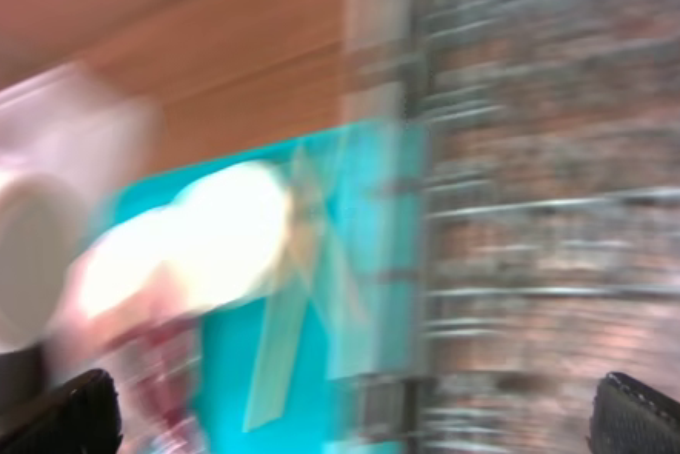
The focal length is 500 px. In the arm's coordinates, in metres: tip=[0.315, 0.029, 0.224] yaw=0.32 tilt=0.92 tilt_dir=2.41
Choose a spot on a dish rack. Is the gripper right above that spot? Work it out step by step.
Dish rack: pixel (613, 73)
Where the gripper would land: (576, 393)
Offset right in the picture ≈ 0.046 m
Offset up in the picture ≈ 0.191 m
Picture right, in the arm's axes = (cos(yaw), sin(yaw)) = (cos(0.32), sin(0.32)) = (0.949, 0.315)
Picture up, in the arm's axes = (-sin(yaw), cos(yaw)) = (-0.315, 0.949)
Move = offset right * picture right + offset up * picture up = 0.046 * (0.949, 0.315) + 0.191 * (-0.315, 0.949) = (-0.017, 0.196) m
New position = tip + move = (0.315, 0.029) + (-0.017, 0.196) = (0.298, 0.225) m
Length of the move = sqrt((-0.017)^2 + 0.196^2) = 0.197 m
Lined up (within 0.02 m)? 0.197 >= 0.02, so no
